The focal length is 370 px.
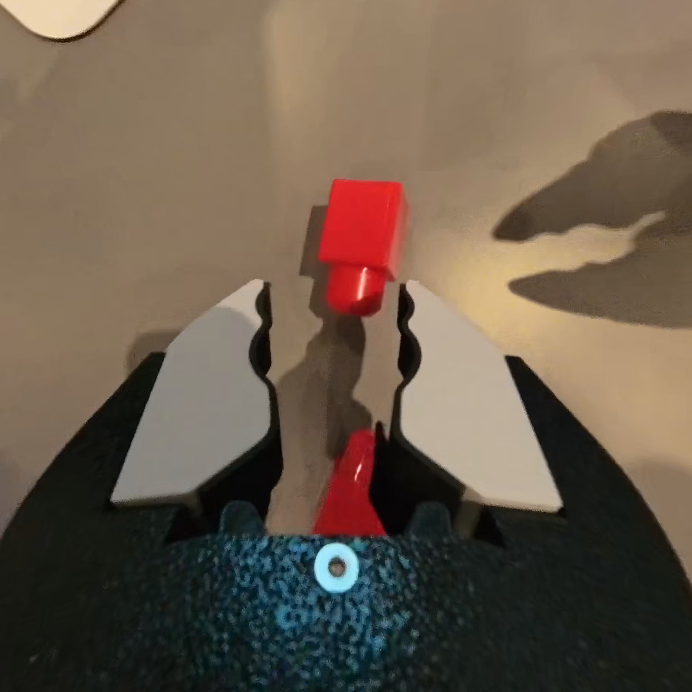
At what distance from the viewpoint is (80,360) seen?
0.194 m

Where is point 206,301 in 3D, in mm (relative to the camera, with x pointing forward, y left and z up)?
(193, 75, 25)

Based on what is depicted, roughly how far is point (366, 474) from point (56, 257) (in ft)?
0.648

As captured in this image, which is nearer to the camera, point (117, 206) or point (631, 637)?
point (631, 637)

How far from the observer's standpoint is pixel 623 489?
2.69 inches

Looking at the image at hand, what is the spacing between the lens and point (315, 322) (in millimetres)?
194

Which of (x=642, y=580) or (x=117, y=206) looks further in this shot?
(x=117, y=206)

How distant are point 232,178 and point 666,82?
23.4 centimetres

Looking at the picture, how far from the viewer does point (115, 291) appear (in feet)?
0.633

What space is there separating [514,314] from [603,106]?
0.119 m

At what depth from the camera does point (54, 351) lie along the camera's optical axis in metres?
0.194

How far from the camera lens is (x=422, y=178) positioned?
0.190 m

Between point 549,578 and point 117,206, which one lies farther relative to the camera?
point 117,206

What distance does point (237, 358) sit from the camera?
91 millimetres

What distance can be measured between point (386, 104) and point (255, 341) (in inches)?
6.50

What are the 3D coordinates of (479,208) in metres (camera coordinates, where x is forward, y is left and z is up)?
(0.191, -0.069, 0.073)

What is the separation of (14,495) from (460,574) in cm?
24.3

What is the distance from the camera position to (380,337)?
0.194 meters

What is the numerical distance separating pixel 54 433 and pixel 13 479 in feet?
0.104

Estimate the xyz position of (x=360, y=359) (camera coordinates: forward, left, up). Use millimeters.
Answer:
(194, -7, -5)

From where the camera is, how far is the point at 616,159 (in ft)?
0.620
